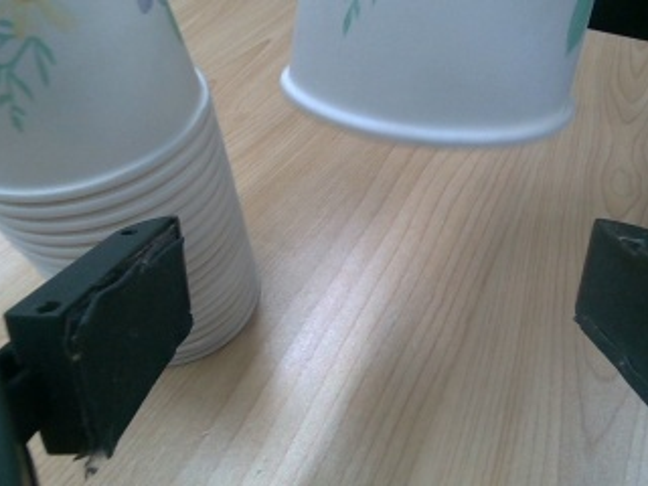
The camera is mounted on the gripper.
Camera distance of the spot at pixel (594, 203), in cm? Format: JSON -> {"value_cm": 23.6}
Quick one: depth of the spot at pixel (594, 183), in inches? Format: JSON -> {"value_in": 9.7}
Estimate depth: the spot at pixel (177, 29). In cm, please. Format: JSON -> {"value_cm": 12.2}
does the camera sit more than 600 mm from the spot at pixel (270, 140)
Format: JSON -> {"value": false}
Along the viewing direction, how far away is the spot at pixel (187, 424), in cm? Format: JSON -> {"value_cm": 17.0}
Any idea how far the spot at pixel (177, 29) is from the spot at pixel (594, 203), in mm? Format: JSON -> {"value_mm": 227}
